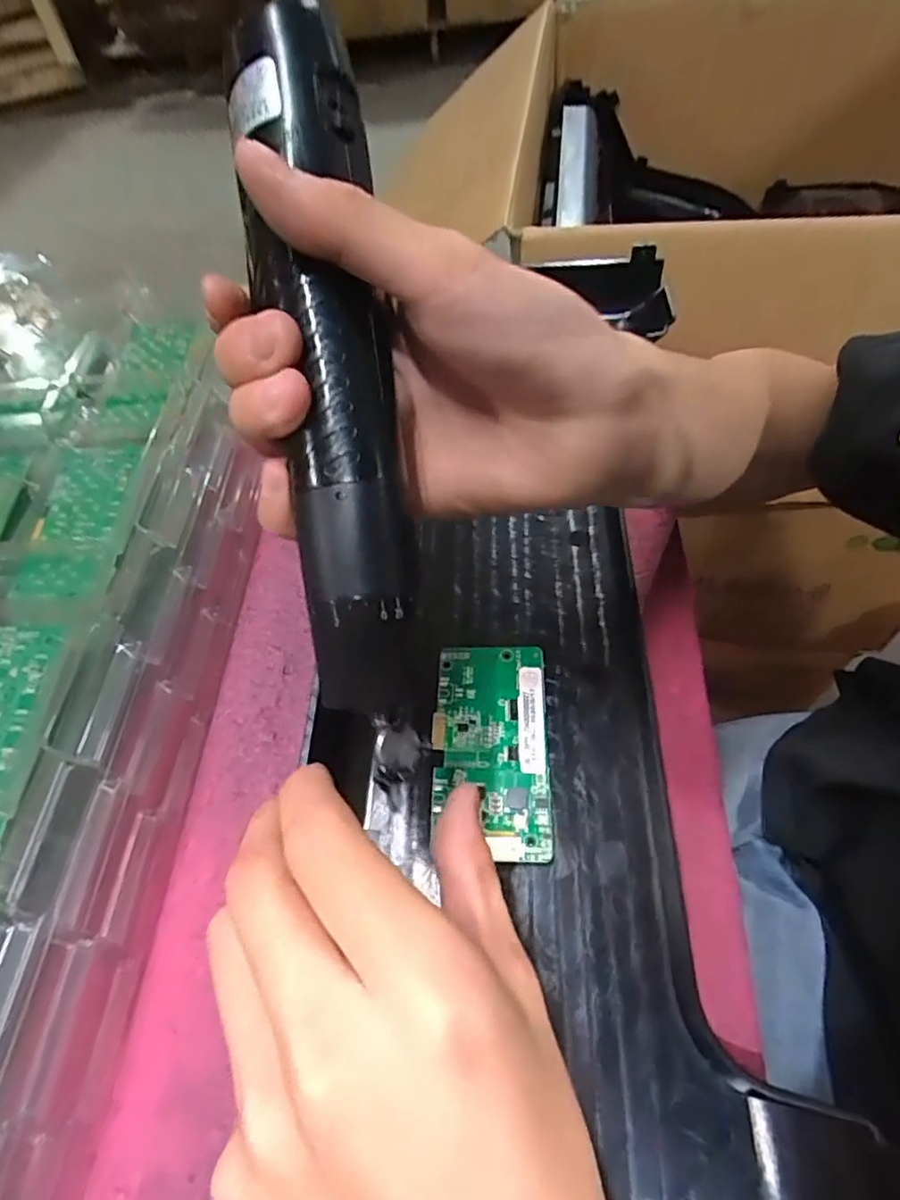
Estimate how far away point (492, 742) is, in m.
0.268
